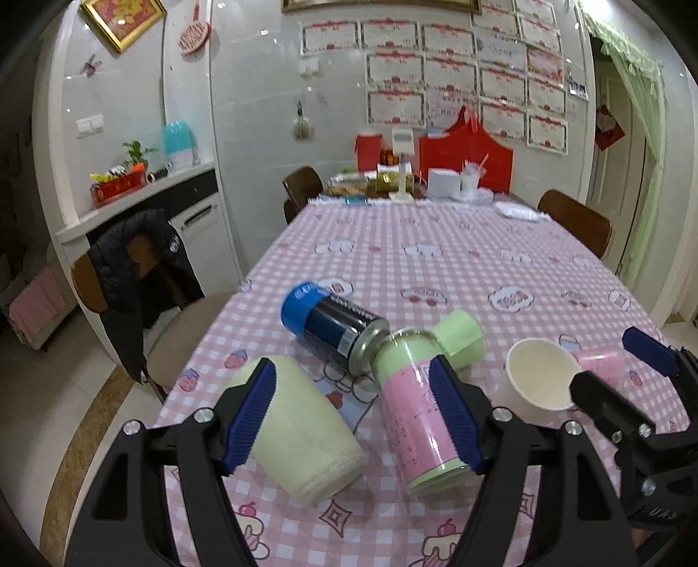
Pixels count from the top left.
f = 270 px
Suppose this photo were printed on window glass so it reads correctly from indoors. Seen from outdoors, is the pale yellow cup at 301,432 to the left or right of the pink-and-green can at 419,415? right
If the pale yellow cup at 301,432 and the blue-capped dark can at 332,323 swapped places, would the pale yellow cup at 301,432 end up farther from the camera than it is now? yes
Which sits closer to the frame's right border: the small green cup at 463,336 or the pale yellow cup at 301,432? the small green cup
Suppose this photo were printed on window glass so it reads correctly from indoors. Seen from indoors, is the blue-capped dark can at 332,323 to the right or left of the small green cup at 463,336? left
For a time-of-flight sensor at the lens, would the pale yellow cup at 301,432 or the blue-capped dark can at 332,323 return its echo earlier? Answer the blue-capped dark can at 332,323 or the pale yellow cup at 301,432. the pale yellow cup
